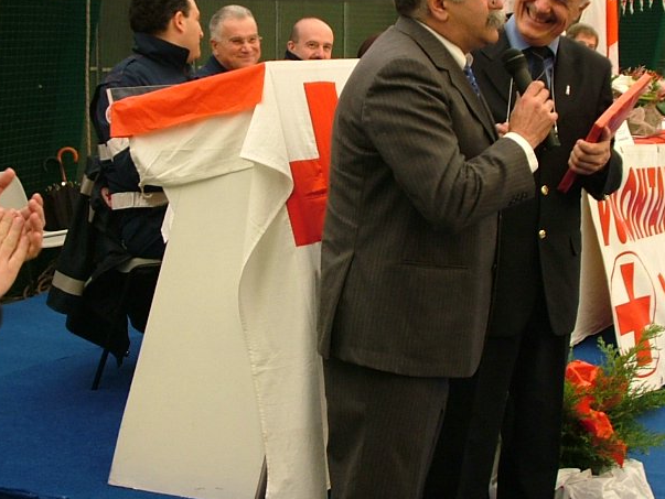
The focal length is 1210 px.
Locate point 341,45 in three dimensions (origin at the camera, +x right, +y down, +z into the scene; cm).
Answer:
(9, -198, 1161)

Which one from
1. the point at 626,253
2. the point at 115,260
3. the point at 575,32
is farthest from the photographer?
the point at 575,32

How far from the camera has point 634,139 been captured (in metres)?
5.61

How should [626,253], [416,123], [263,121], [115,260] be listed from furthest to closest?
1. [626,253]
2. [115,260]
3. [263,121]
4. [416,123]

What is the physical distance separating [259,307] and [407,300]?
567mm

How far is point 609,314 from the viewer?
5.56 metres

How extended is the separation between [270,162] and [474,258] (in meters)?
0.61

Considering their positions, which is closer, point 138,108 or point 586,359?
point 138,108

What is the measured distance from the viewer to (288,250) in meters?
2.87

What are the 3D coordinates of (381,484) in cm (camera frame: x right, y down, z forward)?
(10, 48, 248)

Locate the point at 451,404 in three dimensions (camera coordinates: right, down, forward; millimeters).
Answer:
(278, 361, 2804)

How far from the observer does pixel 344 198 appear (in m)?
2.48

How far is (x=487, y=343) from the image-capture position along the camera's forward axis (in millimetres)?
2894

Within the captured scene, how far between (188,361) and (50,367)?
162 cm

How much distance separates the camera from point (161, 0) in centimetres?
419

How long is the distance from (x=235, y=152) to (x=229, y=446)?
714 millimetres

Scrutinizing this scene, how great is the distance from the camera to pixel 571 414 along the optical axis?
359cm

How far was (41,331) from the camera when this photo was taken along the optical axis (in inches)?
244

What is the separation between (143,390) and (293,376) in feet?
1.46

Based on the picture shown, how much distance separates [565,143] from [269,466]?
43.7 inches

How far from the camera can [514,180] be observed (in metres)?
2.36

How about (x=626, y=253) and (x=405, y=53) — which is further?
(x=626, y=253)

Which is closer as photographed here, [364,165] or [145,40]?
[364,165]
